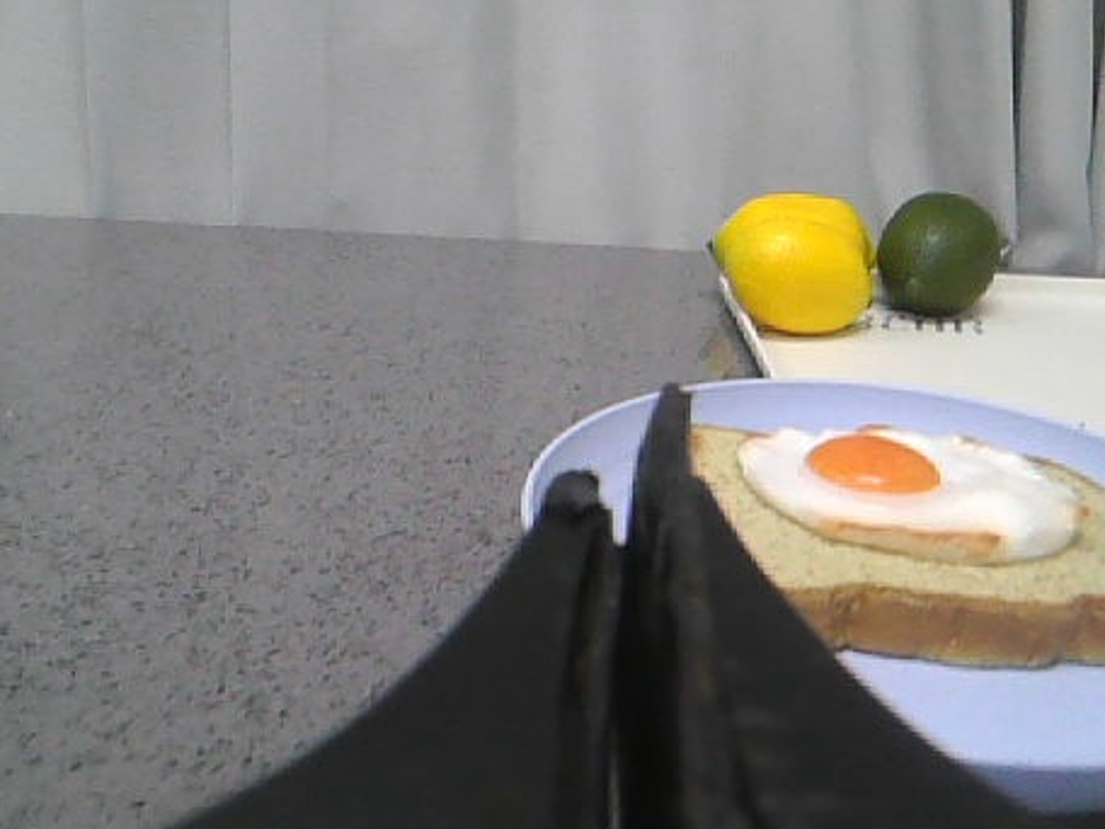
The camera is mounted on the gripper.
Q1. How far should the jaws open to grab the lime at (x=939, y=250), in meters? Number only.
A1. 0.064

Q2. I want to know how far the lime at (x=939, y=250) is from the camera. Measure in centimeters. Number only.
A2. 64.5

